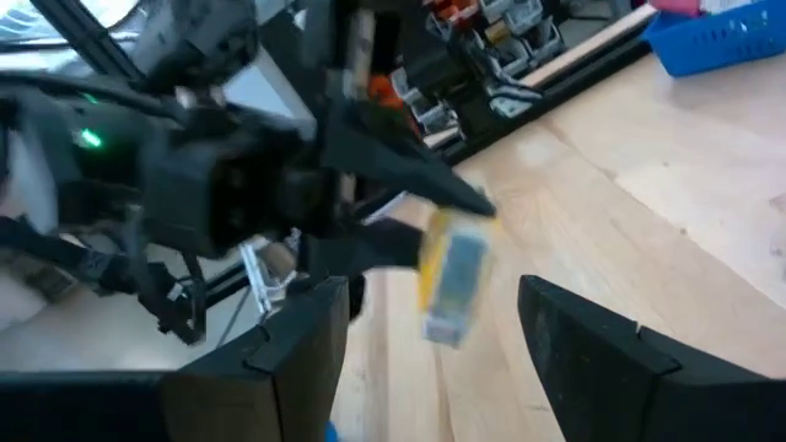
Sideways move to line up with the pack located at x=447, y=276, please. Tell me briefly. Best guess: 0.4in right.
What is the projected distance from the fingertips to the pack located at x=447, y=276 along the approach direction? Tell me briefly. Roughly 1.4in ahead of the tips.
